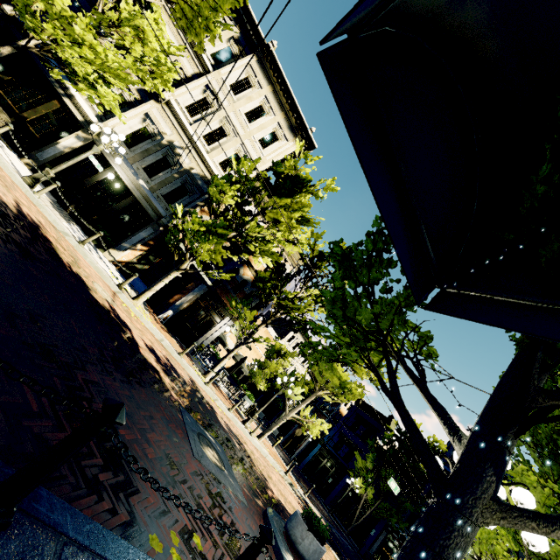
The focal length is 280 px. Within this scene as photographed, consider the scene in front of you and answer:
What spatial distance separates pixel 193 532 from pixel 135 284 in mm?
15800

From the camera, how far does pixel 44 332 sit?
392 centimetres

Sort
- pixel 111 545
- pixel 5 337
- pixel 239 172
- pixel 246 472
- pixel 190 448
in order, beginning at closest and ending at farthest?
pixel 111 545 → pixel 5 337 → pixel 190 448 → pixel 246 472 → pixel 239 172

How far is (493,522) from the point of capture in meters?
2.02

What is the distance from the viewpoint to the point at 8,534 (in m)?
1.62

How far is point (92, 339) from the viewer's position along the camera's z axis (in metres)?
5.30

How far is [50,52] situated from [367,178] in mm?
13289

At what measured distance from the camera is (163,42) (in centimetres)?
998

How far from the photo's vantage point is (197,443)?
6355 mm

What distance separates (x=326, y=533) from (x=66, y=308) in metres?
7.74

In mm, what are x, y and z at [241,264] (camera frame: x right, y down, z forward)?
(-2499, -983, 17969)

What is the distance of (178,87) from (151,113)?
2364 mm

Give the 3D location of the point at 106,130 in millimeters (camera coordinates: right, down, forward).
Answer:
(-6450, -5540, 10398)

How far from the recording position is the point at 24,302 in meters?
4.04

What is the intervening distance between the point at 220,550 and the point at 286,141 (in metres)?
19.1

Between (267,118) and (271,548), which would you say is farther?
(267,118)

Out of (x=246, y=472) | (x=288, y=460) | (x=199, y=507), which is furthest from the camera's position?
(x=288, y=460)

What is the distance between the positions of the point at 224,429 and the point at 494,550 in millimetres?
8018

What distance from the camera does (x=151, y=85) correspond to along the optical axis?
11992 millimetres

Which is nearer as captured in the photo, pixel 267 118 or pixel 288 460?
pixel 267 118

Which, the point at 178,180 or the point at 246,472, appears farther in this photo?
the point at 178,180

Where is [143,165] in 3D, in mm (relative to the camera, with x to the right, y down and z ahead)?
(-7107, -5926, 14531)

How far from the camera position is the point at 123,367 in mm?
5695
